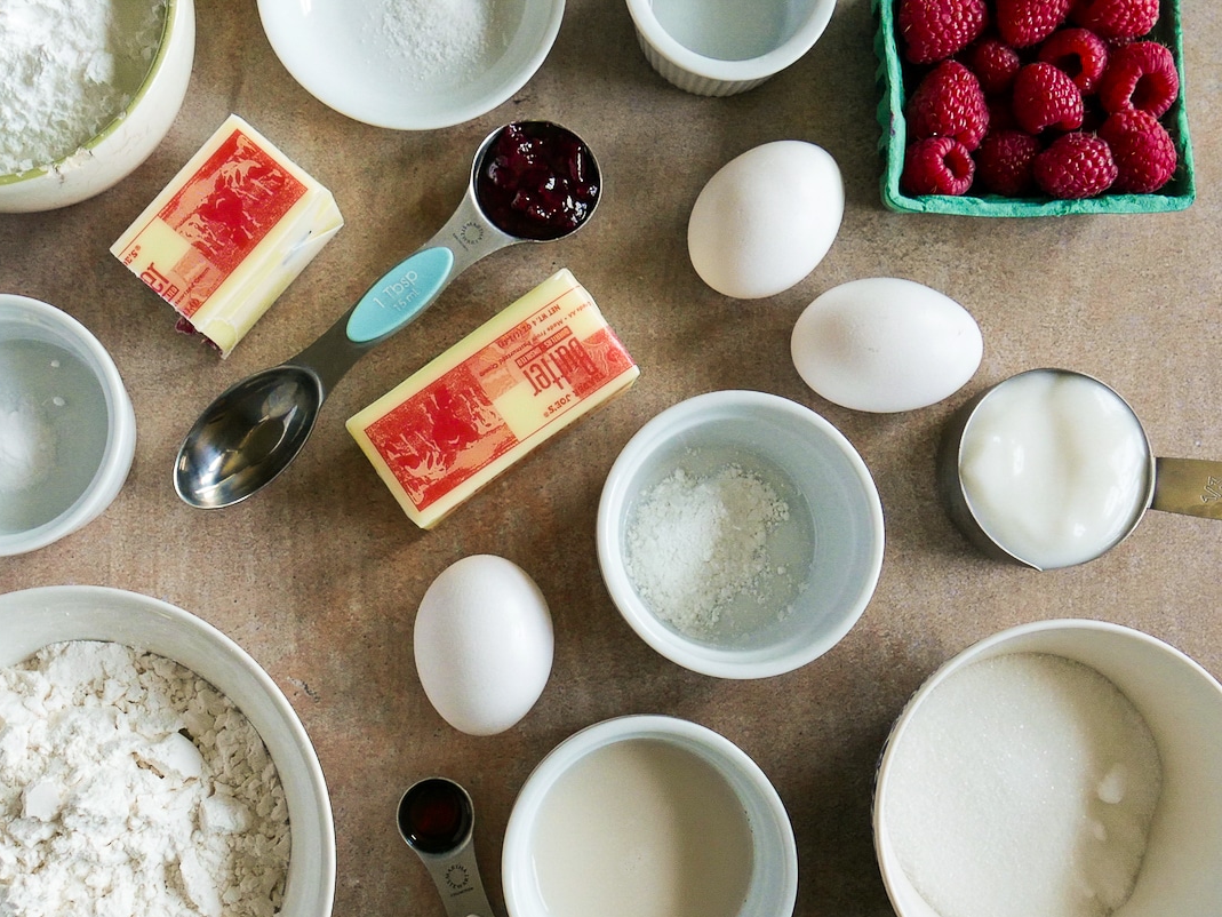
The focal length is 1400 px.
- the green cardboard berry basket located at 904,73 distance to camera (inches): 16.9
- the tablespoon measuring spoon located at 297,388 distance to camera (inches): 16.7
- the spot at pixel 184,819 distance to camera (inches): 15.5
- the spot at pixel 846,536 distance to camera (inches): 16.4
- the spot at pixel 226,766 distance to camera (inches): 15.9
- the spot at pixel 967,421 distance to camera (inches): 16.9
